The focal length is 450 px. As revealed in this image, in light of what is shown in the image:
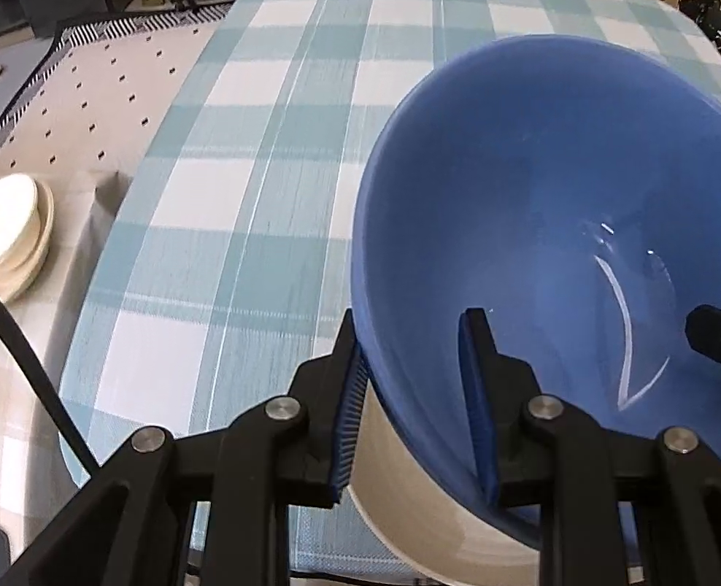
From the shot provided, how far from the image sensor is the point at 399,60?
1.687 ft

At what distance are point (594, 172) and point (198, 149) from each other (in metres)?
0.42

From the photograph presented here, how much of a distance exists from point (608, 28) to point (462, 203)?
0.58m

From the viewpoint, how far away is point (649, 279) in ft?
0.58

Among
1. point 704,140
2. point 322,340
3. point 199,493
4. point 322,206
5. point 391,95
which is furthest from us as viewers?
point 391,95

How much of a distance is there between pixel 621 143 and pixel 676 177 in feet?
0.10

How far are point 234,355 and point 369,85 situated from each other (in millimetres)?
347

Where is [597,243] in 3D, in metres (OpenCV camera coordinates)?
(0.108, -0.020, 0.185)

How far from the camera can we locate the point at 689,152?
15.1 centimetres

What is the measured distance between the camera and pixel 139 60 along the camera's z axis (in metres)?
1.49

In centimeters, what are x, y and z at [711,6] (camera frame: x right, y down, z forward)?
(153.8, -119.0, 121.1)

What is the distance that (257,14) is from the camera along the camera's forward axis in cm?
59.5

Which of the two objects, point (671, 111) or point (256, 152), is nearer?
point (671, 111)

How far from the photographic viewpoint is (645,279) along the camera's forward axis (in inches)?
6.98

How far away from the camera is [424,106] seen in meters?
0.14

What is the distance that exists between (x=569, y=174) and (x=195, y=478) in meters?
0.18

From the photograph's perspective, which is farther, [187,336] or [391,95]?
[391,95]

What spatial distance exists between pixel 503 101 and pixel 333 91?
38.0 cm

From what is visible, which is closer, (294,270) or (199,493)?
(199,493)

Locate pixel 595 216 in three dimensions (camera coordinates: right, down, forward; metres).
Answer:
(0.107, -0.032, 0.183)

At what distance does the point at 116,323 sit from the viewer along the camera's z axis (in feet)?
1.19

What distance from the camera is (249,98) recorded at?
493 millimetres

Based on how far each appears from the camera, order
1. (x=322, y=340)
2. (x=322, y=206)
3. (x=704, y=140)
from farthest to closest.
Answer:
(x=322, y=206) → (x=322, y=340) → (x=704, y=140)
